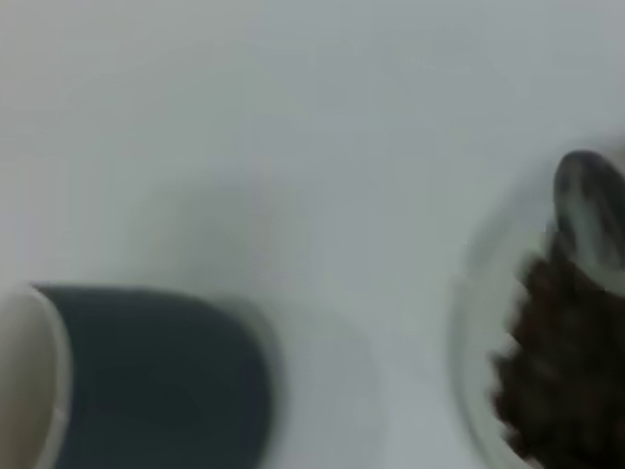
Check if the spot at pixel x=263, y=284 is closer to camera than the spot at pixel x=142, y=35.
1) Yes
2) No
1) Yes
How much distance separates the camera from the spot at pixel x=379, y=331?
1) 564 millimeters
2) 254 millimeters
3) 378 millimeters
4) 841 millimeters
3) 378 millimeters
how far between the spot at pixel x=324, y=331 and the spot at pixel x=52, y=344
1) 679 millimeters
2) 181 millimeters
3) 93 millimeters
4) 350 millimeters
3) 93 millimeters
